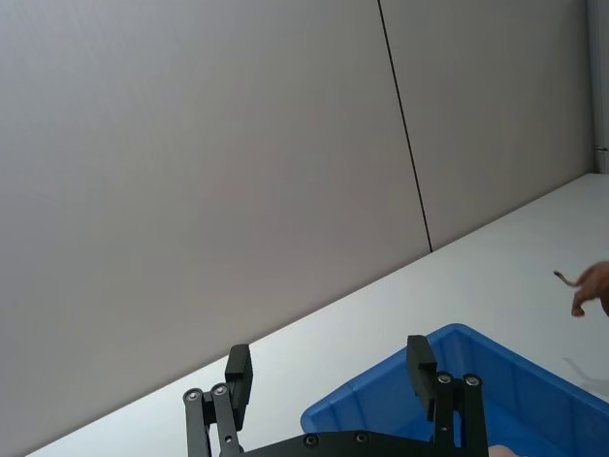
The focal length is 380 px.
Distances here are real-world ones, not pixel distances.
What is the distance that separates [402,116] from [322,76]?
0.492ft

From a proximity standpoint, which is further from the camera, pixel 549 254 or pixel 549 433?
pixel 549 254

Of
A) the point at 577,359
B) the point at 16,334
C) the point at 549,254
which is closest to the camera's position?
the point at 577,359

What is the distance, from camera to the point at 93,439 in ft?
1.53

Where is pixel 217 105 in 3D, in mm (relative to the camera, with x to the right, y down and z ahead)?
(-114, -161, 498)

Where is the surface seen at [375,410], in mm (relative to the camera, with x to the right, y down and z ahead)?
(63, 162, 339)

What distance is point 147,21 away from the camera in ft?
1.48

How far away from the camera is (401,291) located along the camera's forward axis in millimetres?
579

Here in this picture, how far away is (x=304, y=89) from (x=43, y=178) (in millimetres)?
347

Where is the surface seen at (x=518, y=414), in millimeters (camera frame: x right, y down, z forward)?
(182, 158, 322)

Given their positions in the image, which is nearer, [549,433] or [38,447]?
[549,433]

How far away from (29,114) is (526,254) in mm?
678

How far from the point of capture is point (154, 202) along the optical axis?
0.49 metres

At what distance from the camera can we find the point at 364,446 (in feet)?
0.42

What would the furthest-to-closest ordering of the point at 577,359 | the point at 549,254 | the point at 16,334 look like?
the point at 549,254, the point at 16,334, the point at 577,359

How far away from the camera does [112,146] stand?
461 mm

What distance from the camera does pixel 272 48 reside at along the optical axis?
0.51m

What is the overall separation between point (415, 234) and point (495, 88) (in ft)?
0.95

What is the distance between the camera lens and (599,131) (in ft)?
2.42

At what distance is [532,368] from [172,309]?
0.42 metres

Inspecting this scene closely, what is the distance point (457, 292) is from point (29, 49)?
0.60 metres

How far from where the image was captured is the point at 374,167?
603 millimetres
